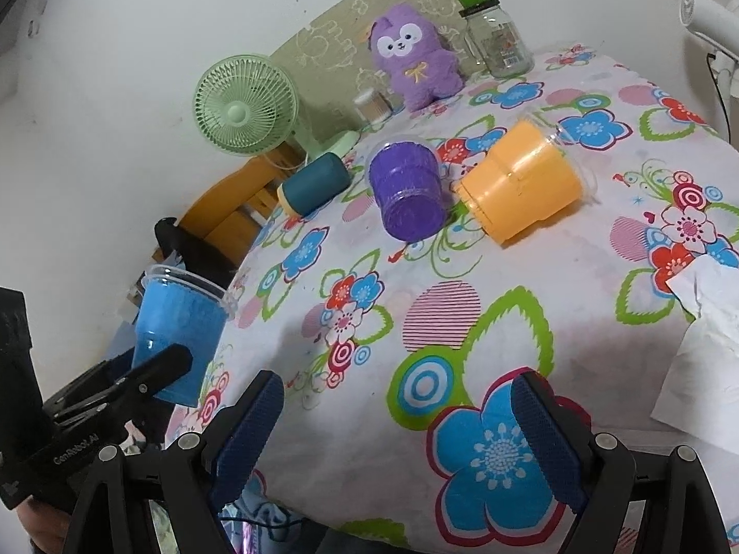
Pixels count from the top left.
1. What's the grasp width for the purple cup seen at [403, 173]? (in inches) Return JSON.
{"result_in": 2.2}
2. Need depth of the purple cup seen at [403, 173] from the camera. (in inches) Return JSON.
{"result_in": 10.0}
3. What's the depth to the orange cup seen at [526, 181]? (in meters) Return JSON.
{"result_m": 0.175}
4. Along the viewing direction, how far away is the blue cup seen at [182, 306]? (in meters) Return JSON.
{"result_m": 0.166}
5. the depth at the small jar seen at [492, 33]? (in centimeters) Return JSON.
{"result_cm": 36.8}
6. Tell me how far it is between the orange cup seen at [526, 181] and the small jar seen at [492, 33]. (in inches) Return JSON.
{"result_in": 15.6}
